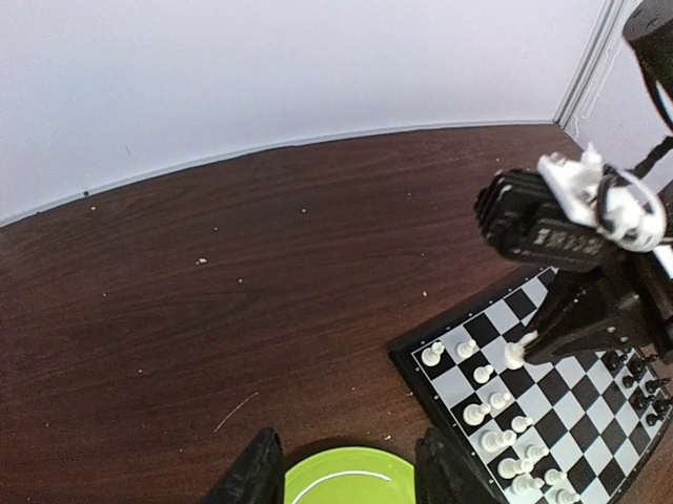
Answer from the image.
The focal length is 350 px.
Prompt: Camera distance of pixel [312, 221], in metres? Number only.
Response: 0.430

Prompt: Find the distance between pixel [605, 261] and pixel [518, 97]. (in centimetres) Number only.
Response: 62.2

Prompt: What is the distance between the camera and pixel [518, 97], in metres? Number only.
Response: 0.610

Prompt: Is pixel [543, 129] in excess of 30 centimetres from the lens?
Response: yep

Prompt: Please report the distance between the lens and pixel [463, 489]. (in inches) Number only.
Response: 2.4

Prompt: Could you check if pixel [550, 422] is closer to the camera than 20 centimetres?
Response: nope

